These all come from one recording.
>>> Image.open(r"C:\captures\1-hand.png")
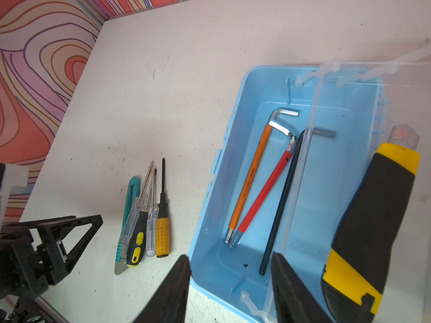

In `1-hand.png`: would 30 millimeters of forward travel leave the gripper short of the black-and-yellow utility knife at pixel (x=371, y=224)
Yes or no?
yes
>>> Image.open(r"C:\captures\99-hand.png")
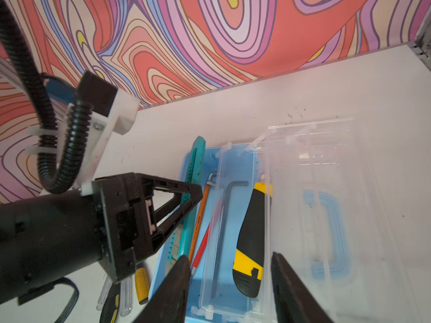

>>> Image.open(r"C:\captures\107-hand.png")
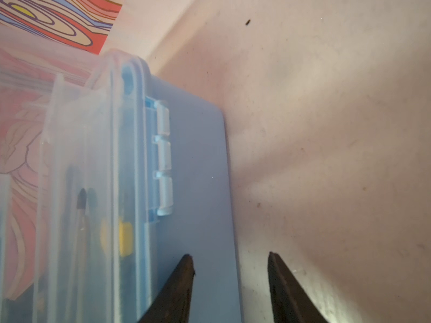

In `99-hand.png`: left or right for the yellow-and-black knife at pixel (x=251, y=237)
right
